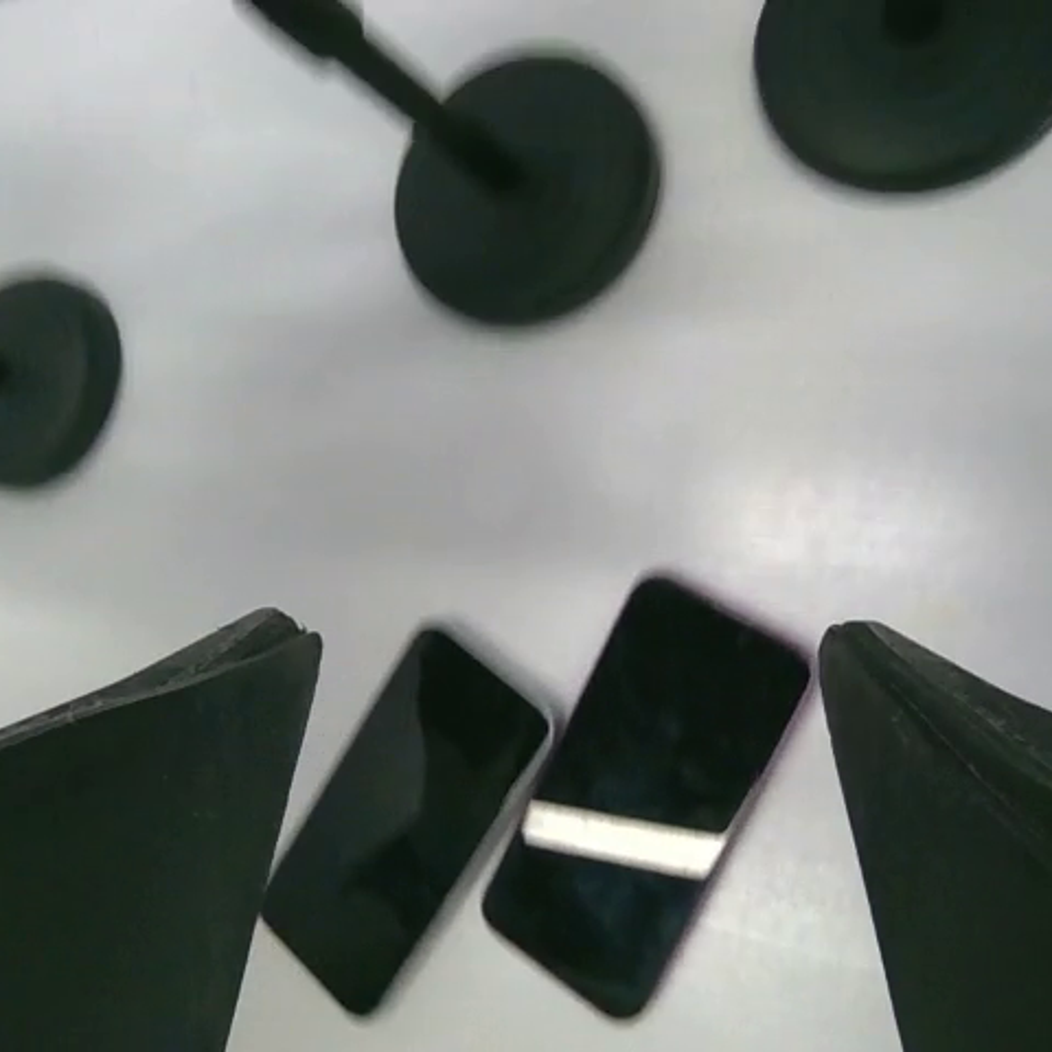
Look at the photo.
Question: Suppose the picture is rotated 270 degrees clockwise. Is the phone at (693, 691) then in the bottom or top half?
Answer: top

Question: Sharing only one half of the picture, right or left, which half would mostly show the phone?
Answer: right

